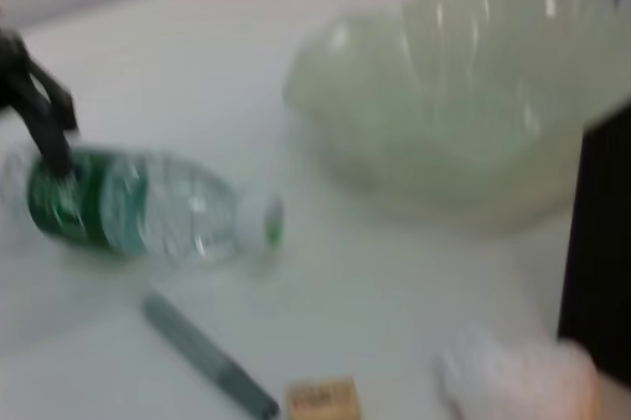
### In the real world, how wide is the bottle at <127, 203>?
about 0.06 m

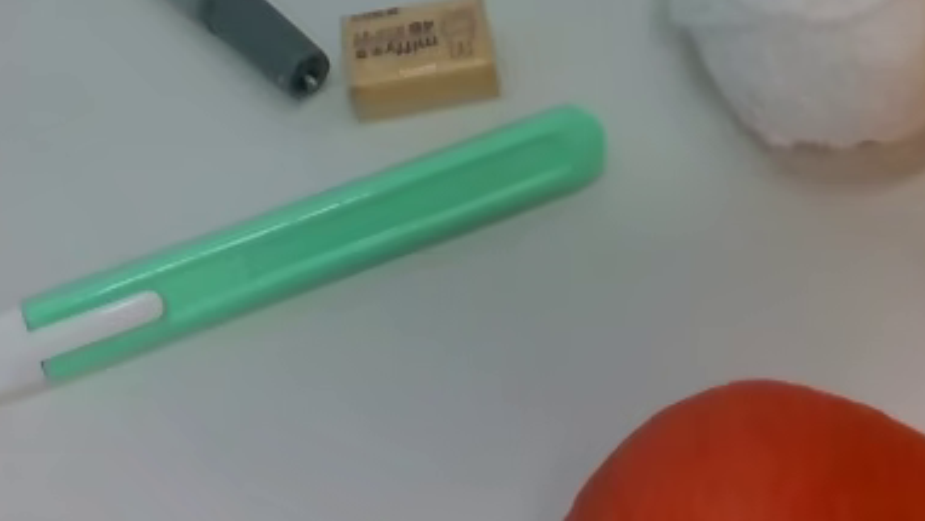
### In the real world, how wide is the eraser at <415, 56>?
about 0.03 m

